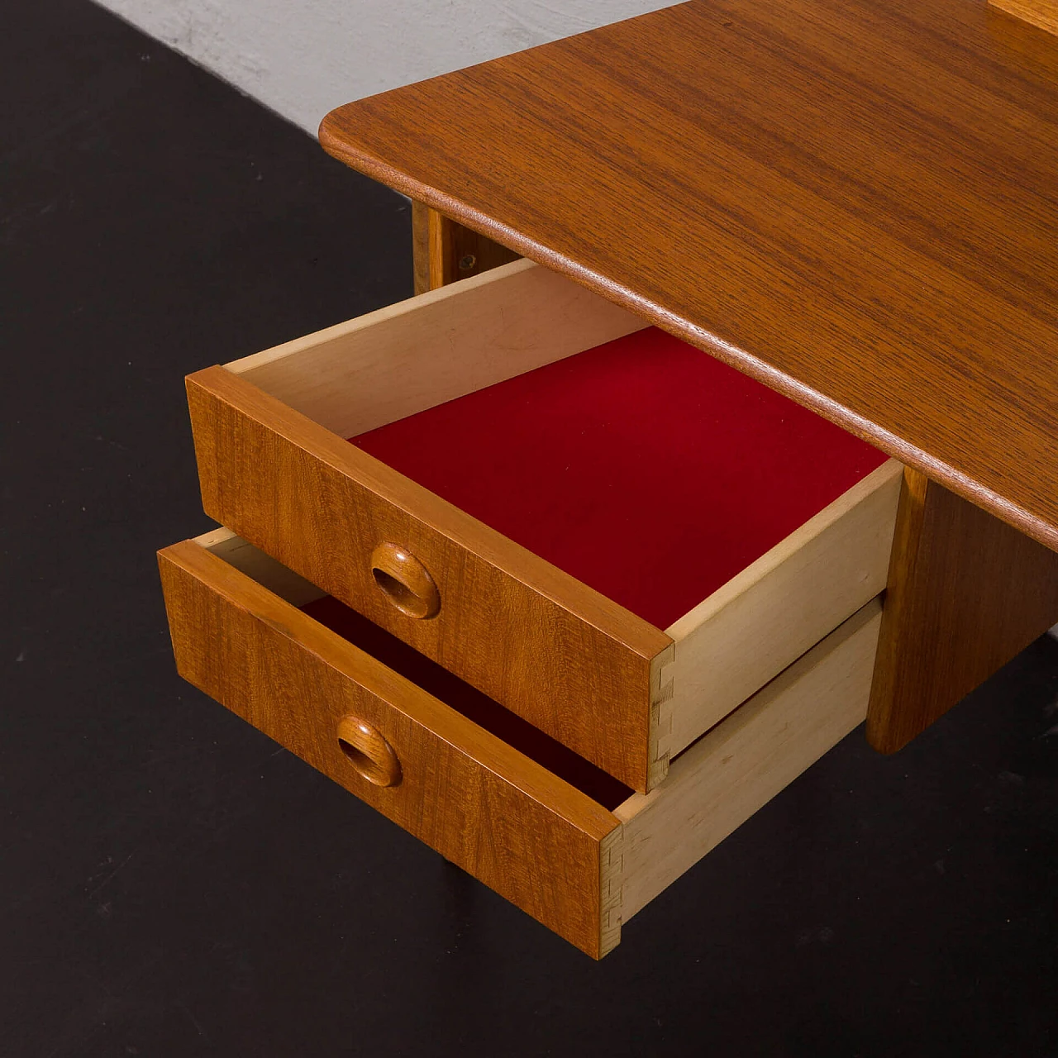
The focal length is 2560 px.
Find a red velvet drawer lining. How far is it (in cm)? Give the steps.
Position in the image: (631, 467)
Edges: (351, 441), (876, 467)
Apparent size = √((876 - 351)² + (467 - 441)²) = 526 px
True size ≈ 33.4 cm
Distance from the camera = focal length × true size / apparent size = 2560 × 33.4 / 526 = 162.6 cm
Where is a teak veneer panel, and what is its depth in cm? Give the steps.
Position in the image: (422, 734)
Edges: (159, 563), (619, 928)
Apparent size = √((619 - 159)² + (928 - 563)²) = 587 px
True size ≈ 32.9 cm
Distance from the camera = focal length × true size / apparent size = 2560 × 32.9 / 587 = 143.5 cm
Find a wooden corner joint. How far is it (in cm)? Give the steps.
Position in the image: (660, 715)
Edges: (653, 788), (669, 643)
Apparent size = √((669 - 653)² + (788 - 643)²) = 146 px
True size ≈ 7.7 cm
Distance from the camera = focal length × true size / apparent size = 2560 × 7.7 / 146 = 135.0 cm
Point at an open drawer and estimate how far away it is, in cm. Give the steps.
Position in the image: (487, 746)
Edges: (174, 650), (762, 804)
Apparent size = √((762 - 174)² + (804 - 650)²) = 608 px
True size ≈ 34.5 cm
Distance from the camera = focal length × true size / apparent size = 2560 × 34.5 / 608 = 145.3 cm
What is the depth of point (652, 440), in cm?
165.4
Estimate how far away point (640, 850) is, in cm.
139.5
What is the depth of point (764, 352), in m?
1.358
